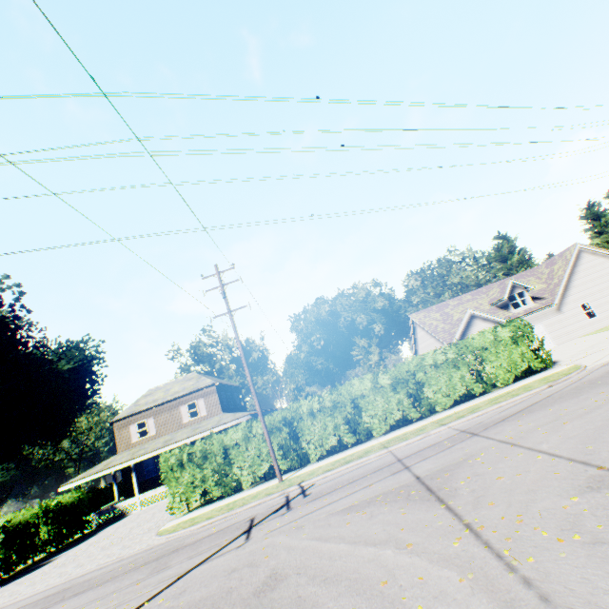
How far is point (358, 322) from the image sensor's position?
7312cm

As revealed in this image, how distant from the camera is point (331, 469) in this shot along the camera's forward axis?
12922 mm

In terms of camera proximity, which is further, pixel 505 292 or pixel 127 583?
pixel 505 292

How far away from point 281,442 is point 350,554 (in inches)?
436

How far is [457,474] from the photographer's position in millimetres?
7715

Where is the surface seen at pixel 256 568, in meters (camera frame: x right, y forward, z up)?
(-1.08, 6.82, -5.91)

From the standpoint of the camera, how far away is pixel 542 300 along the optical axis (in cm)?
2830

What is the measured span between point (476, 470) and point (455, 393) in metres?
9.80

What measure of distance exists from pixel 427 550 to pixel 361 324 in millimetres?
71871

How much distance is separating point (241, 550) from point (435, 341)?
26.7 m

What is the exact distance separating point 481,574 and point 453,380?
46.0 feet

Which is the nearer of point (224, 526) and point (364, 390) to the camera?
point (224, 526)

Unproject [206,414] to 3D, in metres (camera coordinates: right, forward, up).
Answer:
(-9.27, 28.95, -10.45)

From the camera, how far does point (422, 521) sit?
19.9 feet

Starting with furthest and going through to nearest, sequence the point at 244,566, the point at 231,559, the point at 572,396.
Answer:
the point at 572,396, the point at 231,559, the point at 244,566

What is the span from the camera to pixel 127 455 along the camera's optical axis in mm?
26703

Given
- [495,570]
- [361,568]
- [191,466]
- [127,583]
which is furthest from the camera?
[191,466]

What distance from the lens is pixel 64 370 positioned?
39906mm

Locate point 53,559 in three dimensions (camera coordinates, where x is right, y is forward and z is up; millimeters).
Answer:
(-14449, 17547, -14723)

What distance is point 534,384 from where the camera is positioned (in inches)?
555

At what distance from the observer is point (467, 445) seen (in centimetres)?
959

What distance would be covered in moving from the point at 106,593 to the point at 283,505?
5558mm

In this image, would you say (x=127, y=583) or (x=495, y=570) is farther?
(x=127, y=583)
